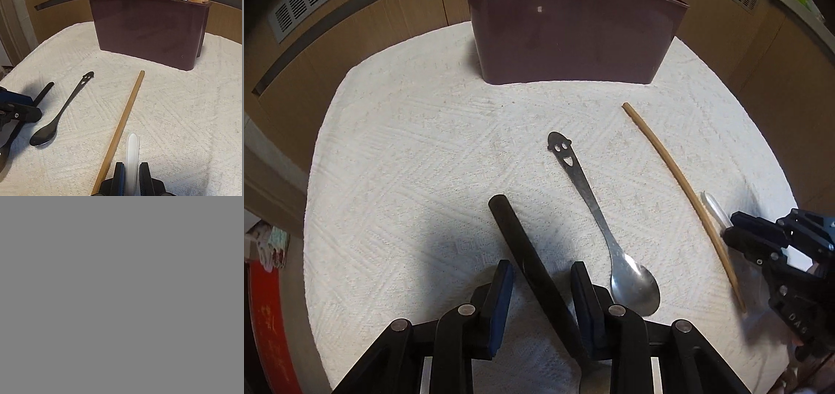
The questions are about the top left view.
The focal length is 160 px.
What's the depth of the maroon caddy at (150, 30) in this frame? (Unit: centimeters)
Approx. 20.7 centimeters
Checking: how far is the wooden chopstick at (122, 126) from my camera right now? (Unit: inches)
Approx. 6.1 inches
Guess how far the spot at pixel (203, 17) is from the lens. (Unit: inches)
Approx. 6.4 inches
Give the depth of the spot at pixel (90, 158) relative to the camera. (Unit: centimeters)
Approx. 13.4 centimeters
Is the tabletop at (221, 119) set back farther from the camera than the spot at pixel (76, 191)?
Yes
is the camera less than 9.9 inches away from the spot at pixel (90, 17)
No
